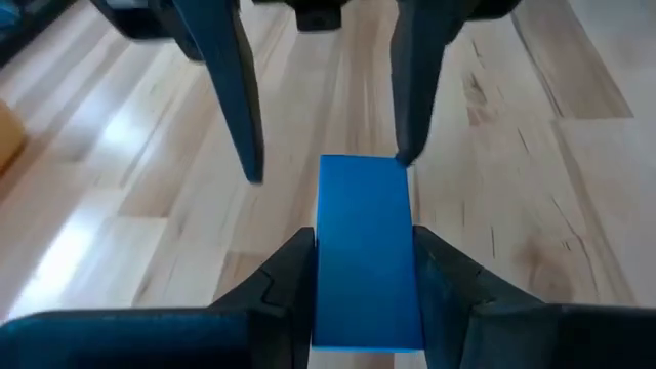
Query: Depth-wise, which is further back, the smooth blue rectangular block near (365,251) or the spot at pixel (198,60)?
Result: spot at pixel (198,60)
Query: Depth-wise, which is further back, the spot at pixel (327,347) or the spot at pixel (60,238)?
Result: spot at pixel (60,238)
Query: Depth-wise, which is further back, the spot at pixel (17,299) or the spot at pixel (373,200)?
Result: spot at pixel (17,299)
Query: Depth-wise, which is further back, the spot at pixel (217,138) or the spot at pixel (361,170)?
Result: spot at pixel (217,138)
